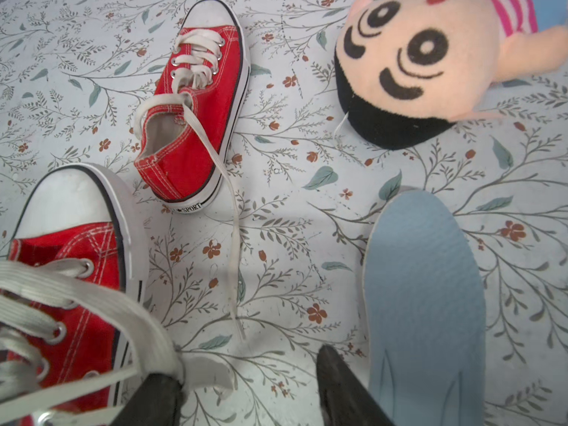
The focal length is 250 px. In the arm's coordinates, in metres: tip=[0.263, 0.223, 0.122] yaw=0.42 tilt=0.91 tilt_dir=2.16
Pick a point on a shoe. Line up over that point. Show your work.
Shoe: pixel (40, 365)
Where the gripper would land: (283, 350)
Gap right in the picture ≈ -0.112 m
Gap up in the picture ≈ -0.005 m
Picture right, in the arm's axes = (cos(yaw), sin(yaw)) = (cos(0.42), sin(0.42)) = (0.913, 0.408)
Picture up, in the arm's axes = (-sin(yaw), cos(yaw)) = (-0.408, 0.913)
Move = gap right × picture right + gap up × picture up = -0.112 × (0.913, 0.408) + (-0.005) × (-0.408, 0.913) = (-0.100, -0.050) m
Target = tip + move = (0.263, 0.223) + (-0.100, -0.050) = (0.163, 0.173) m
Distance to move = √((-0.100)² + (-0.050)²) = 0.112 m
Lined up before moving (within 0.02 m)? 0.112 ≥ 0.02, so no
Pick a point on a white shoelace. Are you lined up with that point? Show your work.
White shoelace: pixel (204, 39)
Where the gripper would land: (283, 350)
Gap right in the picture ≈ -0.066 m
Gap up in the picture ≈ 0.280 m
Picture right, in the arm's axes = (cos(yaw), sin(yaw)) = (cos(0.42), sin(0.42)) = (0.913, 0.408)
Picture up, in the arm's axes = (-sin(yaw), cos(yaw)) = (-0.408, 0.913)
Move = gap right × picture right + gap up × picture up = -0.066 × (0.913, 0.408) + 0.280 × (-0.408, 0.913) = (-0.174, 0.229) m
Target = tip + move = (0.263, 0.223) + (-0.174, 0.229) = (0.089, 0.452) m
Distance to move = √((-0.174)² + 0.229²) = 0.288 m
Lined up (within 0.02 m)? 0.288 ≥ 0.02, so no
